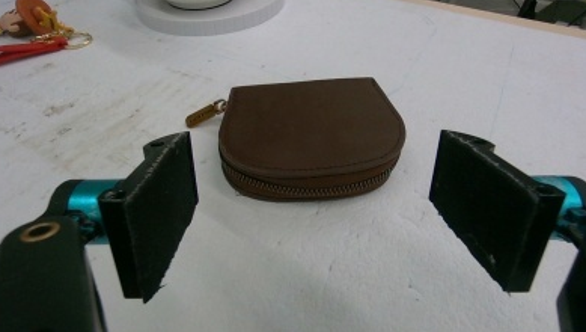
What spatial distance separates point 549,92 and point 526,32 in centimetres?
10.7

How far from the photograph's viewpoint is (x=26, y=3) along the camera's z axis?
30.6cm

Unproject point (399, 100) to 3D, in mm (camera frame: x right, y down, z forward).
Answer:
(81, -50, 251)

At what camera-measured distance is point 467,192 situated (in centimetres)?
9.1

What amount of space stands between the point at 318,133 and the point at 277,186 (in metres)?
0.04

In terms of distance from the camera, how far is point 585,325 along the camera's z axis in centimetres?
6.1

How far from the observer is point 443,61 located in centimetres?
29.1

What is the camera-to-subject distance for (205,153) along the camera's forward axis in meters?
0.21

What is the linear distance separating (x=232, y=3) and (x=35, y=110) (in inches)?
8.32

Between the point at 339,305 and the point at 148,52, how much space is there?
280 mm

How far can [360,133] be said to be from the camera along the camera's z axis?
183 mm

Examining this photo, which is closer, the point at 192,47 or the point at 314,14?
the point at 192,47

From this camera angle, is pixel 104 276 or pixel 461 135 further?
pixel 104 276

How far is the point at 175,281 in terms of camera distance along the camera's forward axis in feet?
0.51

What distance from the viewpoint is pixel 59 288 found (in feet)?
0.17

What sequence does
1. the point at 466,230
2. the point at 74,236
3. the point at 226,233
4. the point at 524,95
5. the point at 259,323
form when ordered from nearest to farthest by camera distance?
the point at 74,236
the point at 466,230
the point at 259,323
the point at 226,233
the point at 524,95

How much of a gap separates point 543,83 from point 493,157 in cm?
24.2

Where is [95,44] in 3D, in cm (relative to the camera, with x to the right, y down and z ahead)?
(-19.3, -11.9, 31.5)

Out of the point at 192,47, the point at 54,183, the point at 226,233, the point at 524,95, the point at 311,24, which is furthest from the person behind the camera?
the point at 311,24

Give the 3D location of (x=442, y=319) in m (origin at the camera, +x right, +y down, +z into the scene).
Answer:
(0.065, 0.067, 0.143)

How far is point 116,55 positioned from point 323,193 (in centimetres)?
25.0

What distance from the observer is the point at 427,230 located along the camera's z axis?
17.3 centimetres
